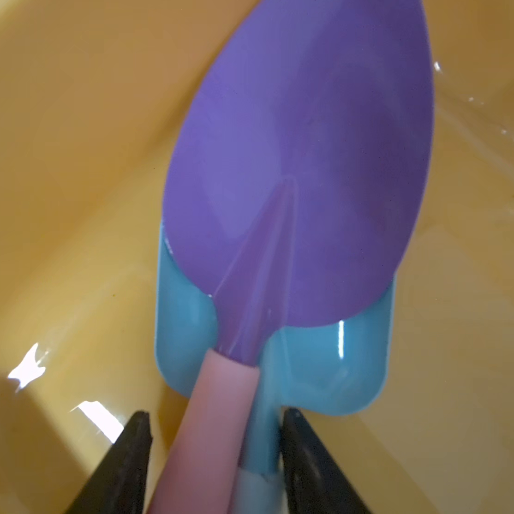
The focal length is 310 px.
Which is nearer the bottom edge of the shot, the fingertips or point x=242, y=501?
Point x=242, y=501.
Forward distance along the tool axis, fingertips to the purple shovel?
2.8 cm.
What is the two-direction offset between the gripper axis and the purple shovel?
Right 2.0 cm, up 6.6 cm.
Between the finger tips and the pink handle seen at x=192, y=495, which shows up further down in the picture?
The pink handle seen at x=192, y=495.
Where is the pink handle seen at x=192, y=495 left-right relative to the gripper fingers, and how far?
Left 0.8 cm.
